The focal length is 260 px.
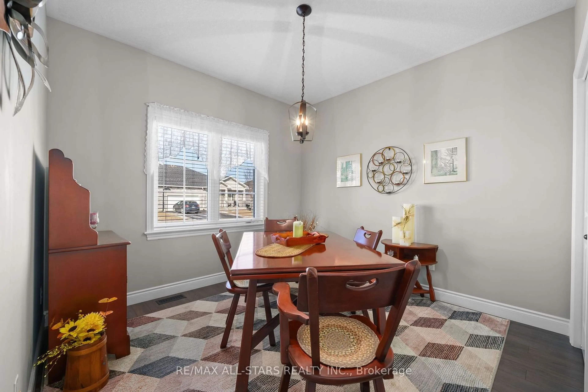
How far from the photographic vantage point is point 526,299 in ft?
7.98

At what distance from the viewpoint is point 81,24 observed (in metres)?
2.47

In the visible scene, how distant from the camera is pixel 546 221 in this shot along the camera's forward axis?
235 centimetres

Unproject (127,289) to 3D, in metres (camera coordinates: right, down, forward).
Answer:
(-1.66, 0.93, 2.63)

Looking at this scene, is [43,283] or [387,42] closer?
[43,283]

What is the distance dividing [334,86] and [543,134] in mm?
2446

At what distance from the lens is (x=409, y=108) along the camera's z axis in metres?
3.28

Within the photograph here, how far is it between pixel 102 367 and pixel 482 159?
11.6 ft

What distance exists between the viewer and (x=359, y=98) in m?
3.83

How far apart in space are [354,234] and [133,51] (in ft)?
11.3

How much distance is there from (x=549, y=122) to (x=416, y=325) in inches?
84.6

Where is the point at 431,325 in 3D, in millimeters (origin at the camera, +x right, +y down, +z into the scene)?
(1226, 1159, 2355)

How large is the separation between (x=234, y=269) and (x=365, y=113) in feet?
10.4

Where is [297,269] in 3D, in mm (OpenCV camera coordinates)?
(16, 368, 1314)

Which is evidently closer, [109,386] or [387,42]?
[109,386]

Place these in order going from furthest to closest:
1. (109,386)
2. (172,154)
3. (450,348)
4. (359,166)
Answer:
(359,166) > (172,154) > (450,348) > (109,386)

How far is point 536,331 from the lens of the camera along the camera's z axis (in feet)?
7.46

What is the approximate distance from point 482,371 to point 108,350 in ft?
8.18

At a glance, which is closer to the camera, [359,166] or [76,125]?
[76,125]

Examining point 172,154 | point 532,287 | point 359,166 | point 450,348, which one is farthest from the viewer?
point 359,166

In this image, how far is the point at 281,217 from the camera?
14.2 feet

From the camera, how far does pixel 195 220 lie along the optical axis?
11.1 feet

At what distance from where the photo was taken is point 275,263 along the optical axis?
1.41 m
